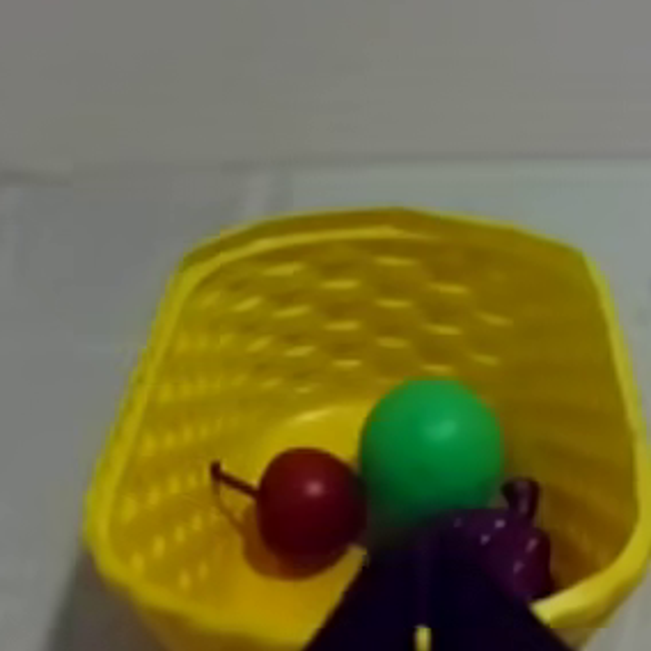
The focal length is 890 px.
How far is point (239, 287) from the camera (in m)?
0.41
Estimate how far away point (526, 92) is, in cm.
68.8
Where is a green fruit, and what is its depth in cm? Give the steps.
Position in the image: (432, 443)
Opposite edges: (361, 466), (501, 431)
Size in pixels = √((501 − 361)² + (466 − 431)²) = 144 px
Real size ≈ 6.4 cm
Depth = focal length × real size / size in pixels = 890 × 6.4 / 144 = 39.6 cm
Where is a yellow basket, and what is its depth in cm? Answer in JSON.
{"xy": [326, 306], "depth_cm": 44.0}
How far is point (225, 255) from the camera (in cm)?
40.0
